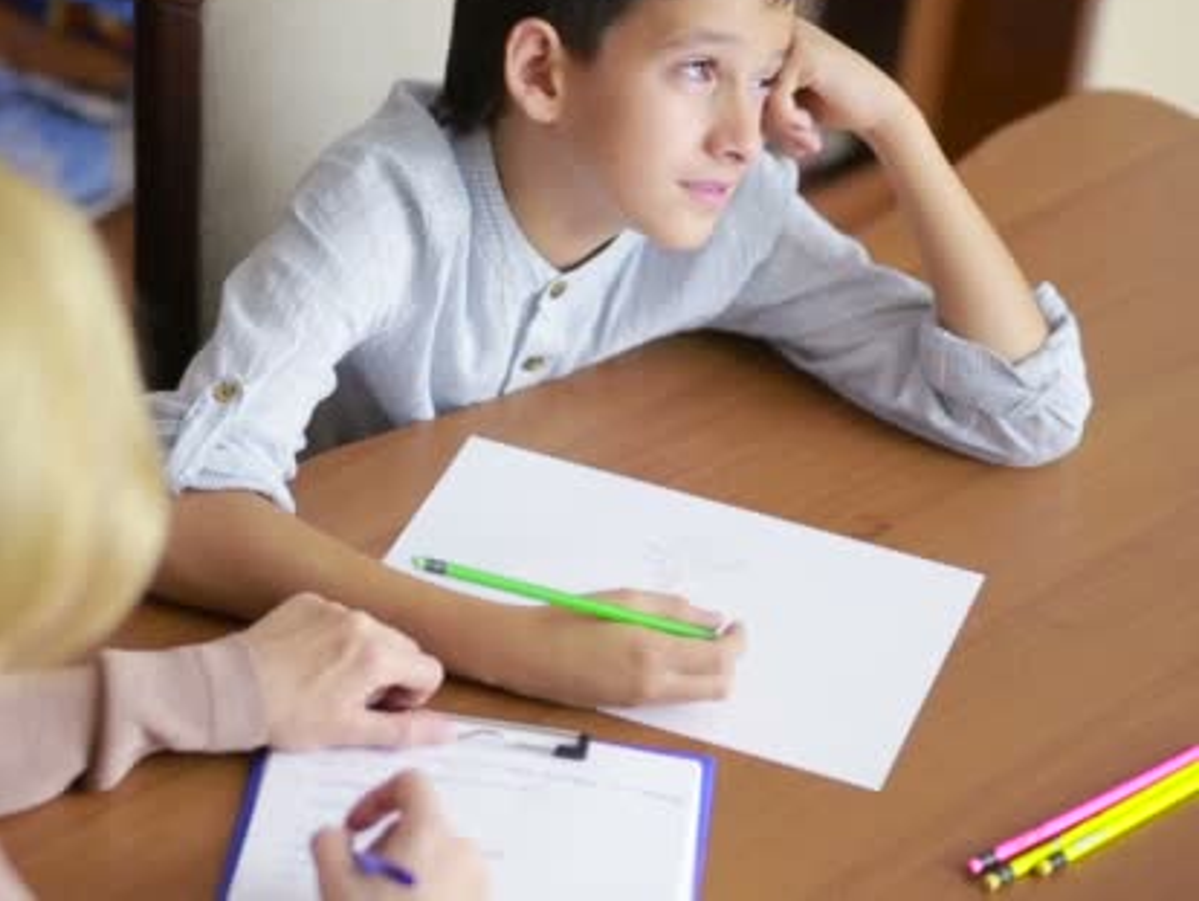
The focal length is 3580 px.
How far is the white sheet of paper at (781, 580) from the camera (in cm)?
193.3
